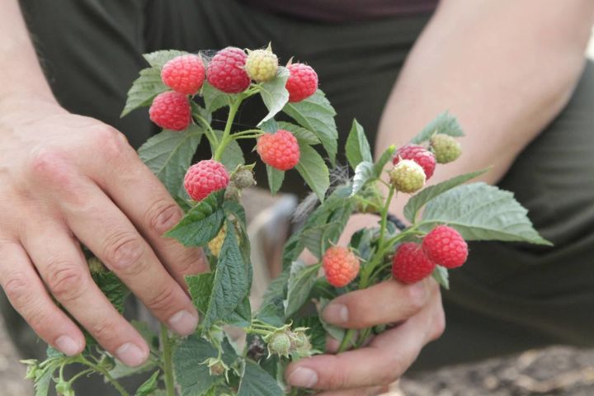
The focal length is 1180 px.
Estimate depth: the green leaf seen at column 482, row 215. 61 centimetres
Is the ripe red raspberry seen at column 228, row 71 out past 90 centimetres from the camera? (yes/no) no
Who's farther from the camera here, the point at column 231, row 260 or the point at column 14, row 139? the point at column 14, row 139
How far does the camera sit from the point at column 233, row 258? 54 centimetres
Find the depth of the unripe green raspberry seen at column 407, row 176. 55 centimetres
